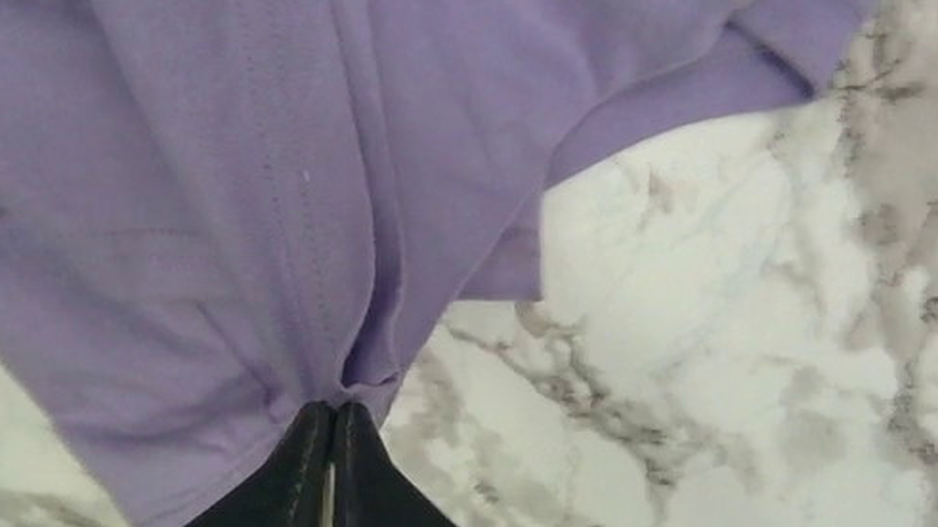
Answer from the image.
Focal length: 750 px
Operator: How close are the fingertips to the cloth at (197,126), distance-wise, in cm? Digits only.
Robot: 7.5
